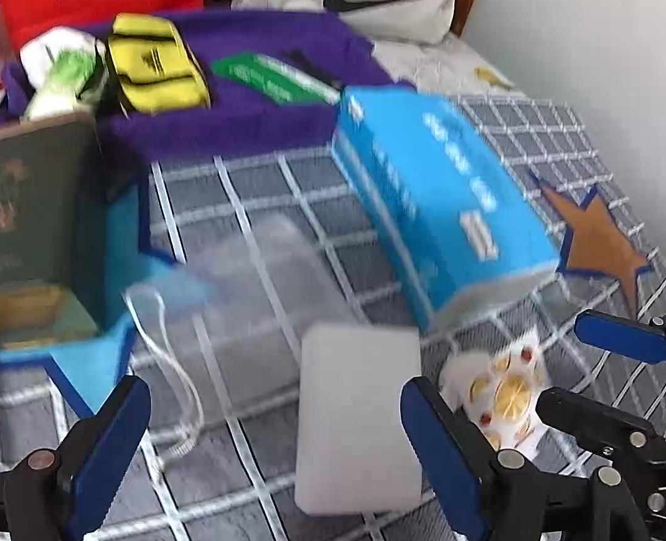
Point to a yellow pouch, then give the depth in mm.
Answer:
(157, 65), 239 mm

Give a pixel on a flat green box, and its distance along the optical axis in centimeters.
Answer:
(276, 78), 30.8 centimeters

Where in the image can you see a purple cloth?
(189, 127)

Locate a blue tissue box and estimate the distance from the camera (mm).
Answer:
(444, 208), 193 mm

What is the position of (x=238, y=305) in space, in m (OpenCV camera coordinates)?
(-0.050, 0.019, 0.197)

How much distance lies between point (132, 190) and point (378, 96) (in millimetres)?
173

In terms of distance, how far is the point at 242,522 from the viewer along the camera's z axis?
0.141m

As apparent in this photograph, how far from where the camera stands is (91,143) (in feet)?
0.563

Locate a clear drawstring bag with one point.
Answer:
[244,283]

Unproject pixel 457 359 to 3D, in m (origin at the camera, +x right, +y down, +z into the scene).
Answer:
(0.067, 0.046, 0.193)

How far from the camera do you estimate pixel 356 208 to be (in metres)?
0.256

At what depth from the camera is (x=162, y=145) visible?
0.740 ft

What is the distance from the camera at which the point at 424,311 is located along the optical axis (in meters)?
0.207

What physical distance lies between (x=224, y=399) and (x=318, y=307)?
0.072 meters

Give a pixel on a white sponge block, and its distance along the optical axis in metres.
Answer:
(360,416), 0.148 metres

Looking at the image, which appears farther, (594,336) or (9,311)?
(594,336)

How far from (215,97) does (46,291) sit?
0.224 m

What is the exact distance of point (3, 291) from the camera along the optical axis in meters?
0.111

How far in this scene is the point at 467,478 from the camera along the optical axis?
2.86 inches

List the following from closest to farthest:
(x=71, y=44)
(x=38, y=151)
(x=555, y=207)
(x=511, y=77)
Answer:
(x=38, y=151), (x=71, y=44), (x=555, y=207), (x=511, y=77)

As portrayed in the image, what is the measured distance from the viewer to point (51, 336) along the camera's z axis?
0.506ft

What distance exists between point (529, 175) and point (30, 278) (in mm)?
398

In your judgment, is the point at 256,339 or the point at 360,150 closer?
the point at 256,339
